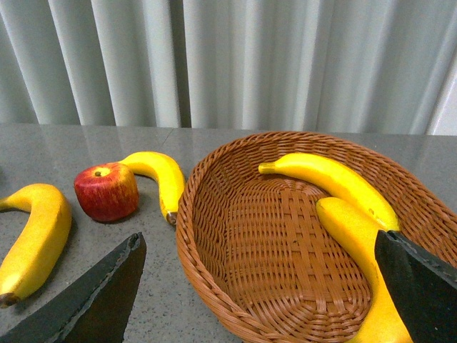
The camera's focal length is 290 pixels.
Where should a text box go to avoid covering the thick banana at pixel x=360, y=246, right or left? Left
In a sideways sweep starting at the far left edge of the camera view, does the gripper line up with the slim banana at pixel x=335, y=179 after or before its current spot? After
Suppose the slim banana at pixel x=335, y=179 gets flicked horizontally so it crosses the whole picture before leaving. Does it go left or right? Left
